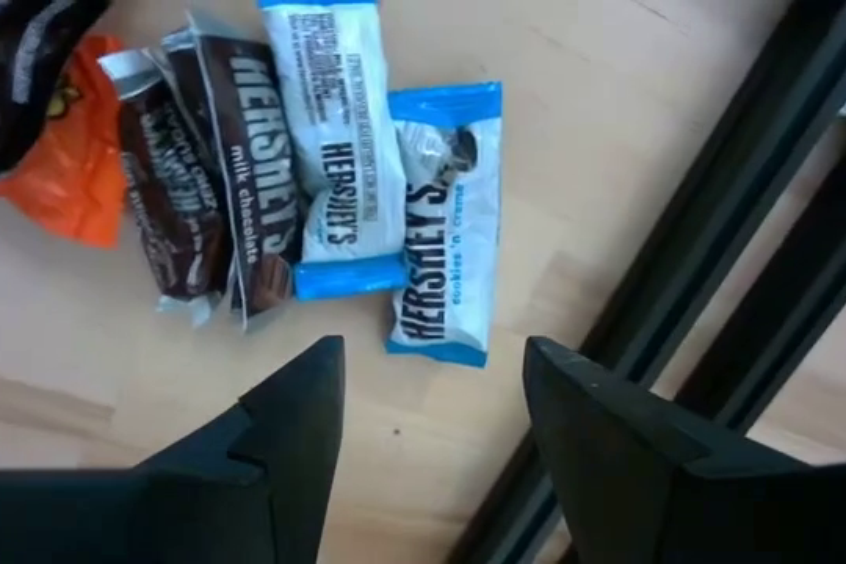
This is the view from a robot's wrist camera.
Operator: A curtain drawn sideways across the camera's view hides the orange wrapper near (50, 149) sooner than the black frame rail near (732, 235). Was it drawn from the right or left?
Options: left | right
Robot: left
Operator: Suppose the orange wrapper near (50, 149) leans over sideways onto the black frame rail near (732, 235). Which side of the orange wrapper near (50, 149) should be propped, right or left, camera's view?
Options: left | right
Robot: right
